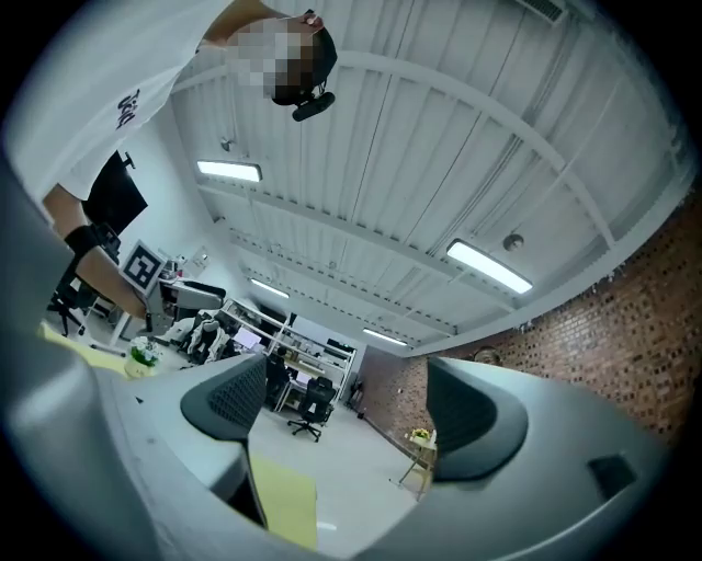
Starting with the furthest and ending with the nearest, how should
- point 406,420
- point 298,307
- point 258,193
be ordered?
point 298,307 → point 406,420 → point 258,193

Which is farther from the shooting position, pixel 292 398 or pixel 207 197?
pixel 292 398

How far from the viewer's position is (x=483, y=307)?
223.4 cm

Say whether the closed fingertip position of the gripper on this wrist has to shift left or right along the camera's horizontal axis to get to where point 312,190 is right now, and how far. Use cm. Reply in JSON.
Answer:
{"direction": "left", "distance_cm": 41.5}

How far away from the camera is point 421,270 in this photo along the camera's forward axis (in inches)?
85.93

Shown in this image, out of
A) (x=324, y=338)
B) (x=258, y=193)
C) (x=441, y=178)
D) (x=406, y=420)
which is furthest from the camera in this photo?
(x=324, y=338)

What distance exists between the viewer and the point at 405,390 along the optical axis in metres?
3.514

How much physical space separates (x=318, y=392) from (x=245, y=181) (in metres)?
3.322

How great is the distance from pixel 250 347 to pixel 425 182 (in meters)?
4.073

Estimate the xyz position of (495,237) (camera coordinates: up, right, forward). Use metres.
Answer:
(0.438, 1.571, 1.394)

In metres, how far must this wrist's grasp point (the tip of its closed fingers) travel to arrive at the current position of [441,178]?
1.689

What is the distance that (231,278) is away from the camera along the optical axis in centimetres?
366.9

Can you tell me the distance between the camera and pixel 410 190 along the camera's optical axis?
143.2 centimetres

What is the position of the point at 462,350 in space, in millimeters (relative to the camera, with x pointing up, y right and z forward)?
(-1301, 2072, 2508)

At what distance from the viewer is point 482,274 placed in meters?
1.812

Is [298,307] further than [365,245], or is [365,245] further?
[298,307]

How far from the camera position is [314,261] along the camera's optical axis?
296.2 cm

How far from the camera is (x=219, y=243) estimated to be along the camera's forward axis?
2.930m

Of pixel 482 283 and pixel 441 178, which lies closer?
pixel 441 178

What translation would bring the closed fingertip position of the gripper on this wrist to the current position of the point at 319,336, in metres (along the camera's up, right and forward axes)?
(-1.879, -0.912, 5.123)

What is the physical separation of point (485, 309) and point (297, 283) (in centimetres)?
390.7

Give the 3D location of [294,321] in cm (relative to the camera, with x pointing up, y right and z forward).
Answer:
(-145.5, -178.2, 531.4)

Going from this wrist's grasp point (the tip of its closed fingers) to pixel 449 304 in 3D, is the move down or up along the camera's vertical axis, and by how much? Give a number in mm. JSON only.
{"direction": "down", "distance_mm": 383}

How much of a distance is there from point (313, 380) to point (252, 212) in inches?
110.75

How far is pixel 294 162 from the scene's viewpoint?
1576 millimetres

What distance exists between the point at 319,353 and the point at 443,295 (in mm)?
3087

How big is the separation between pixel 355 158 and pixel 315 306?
12.333 feet
